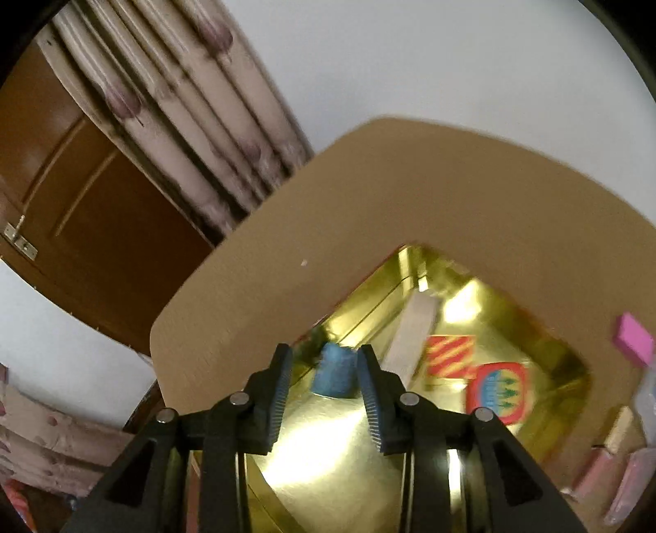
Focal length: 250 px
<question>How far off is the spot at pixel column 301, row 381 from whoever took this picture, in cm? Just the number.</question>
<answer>19.3</answer>
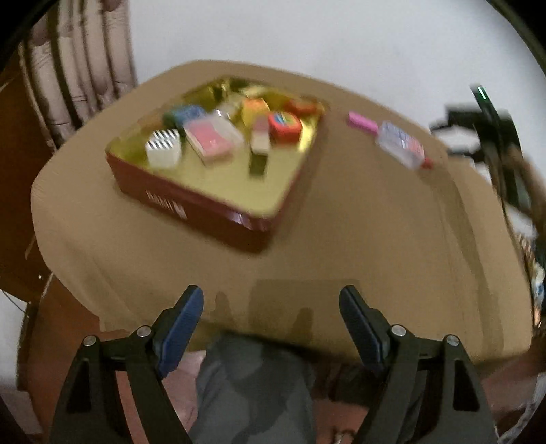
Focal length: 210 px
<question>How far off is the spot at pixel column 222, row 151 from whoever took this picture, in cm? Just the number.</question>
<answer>21.1</answer>
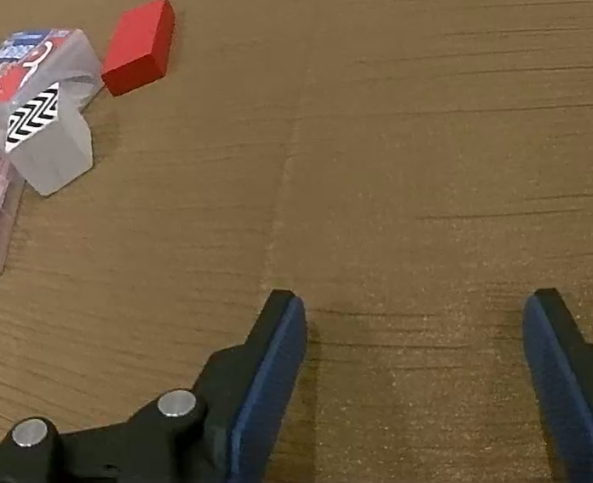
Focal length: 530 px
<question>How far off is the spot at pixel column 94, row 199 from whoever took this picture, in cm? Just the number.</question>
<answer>21.0</answer>
